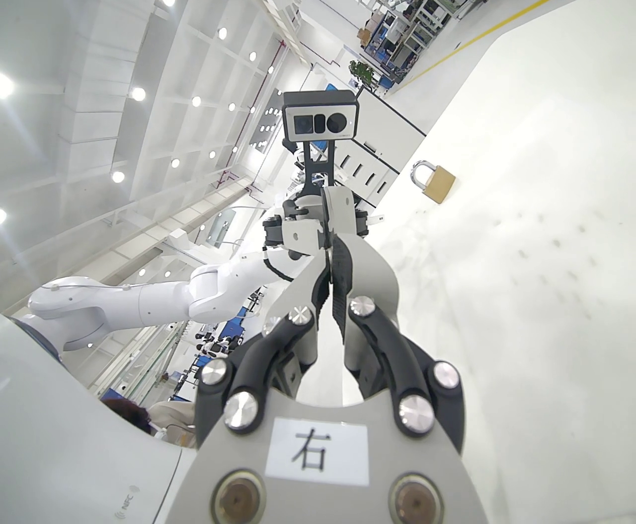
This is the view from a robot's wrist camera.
<question>Which object has the greater depth, the point at column 400, row 226 or the padlock @ column 435, row 180? Answer in a sentence.</question>
<answer>It would be the point at column 400, row 226.</answer>
<question>In this picture, how far from the camera is the white table @ column 521, row 224? Answer in a sentence.</question>
<answer>It's about 0.191 metres away.</answer>
<question>Compute the depth of the point at column 462, row 353 in camera coordinates. Answer in a sentence.</question>
<answer>The depth is 0.184 metres.</answer>
<question>Farther one, the point at column 458, row 254 or the point at column 221, row 377? Answer in a sentence.</question>
<answer>The farther one is the point at column 458, row 254.</answer>
<question>Would you say the point at column 470, row 150 sits under 0.5 metres away from the camera? (Y/N)</question>
<answer>Y</answer>
<question>Do you think the point at column 204, row 470 or the point at column 501, row 193 is closer to the camera? Answer in a sentence.</question>
<answer>It looks like the point at column 204, row 470 is nearer.</answer>
